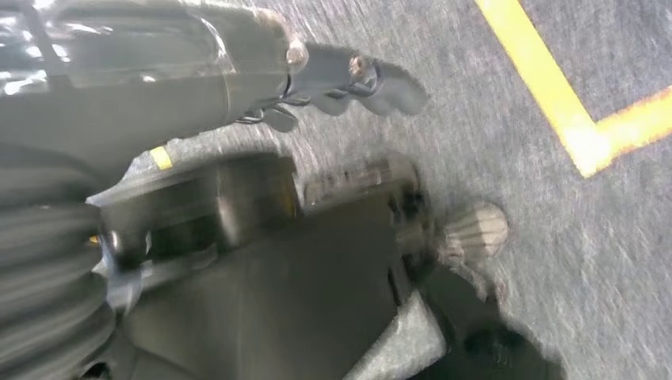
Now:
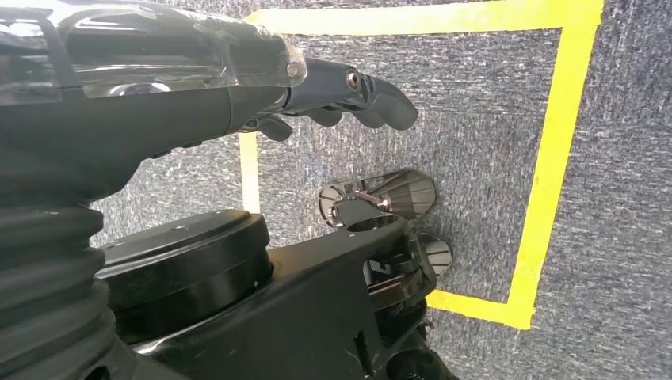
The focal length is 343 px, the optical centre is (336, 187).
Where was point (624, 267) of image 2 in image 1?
out of view
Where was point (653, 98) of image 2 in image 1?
out of view
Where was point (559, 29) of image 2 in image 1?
out of view
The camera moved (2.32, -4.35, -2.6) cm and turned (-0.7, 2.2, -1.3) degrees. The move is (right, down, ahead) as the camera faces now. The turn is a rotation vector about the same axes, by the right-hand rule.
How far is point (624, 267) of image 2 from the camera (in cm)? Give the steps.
In image 1: out of view, so can't triangulate
Estimated depth ≈ 48.5 cm
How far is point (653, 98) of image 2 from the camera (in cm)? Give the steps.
In image 1: out of view, so can't triangulate
Estimated depth ≈ 43.1 cm
